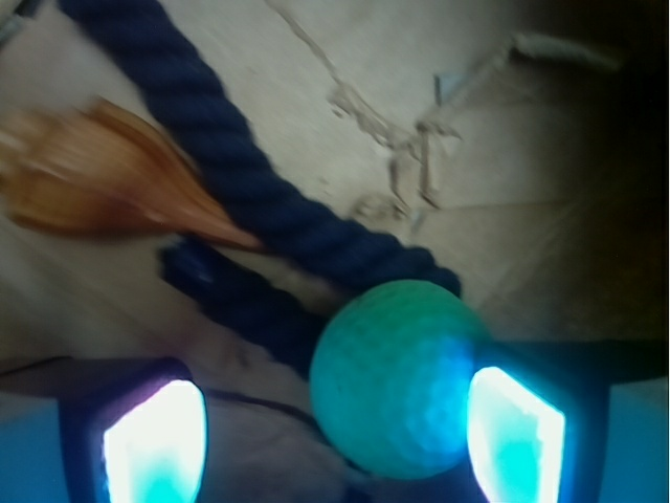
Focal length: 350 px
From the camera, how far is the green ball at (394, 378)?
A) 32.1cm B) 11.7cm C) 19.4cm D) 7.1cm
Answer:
D
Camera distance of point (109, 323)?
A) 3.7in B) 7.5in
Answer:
A
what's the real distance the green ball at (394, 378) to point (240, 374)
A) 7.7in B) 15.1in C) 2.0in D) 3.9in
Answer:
C
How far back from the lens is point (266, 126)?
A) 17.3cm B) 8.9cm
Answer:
B
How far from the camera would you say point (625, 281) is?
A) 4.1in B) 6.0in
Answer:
A
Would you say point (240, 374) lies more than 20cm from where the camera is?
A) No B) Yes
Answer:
A
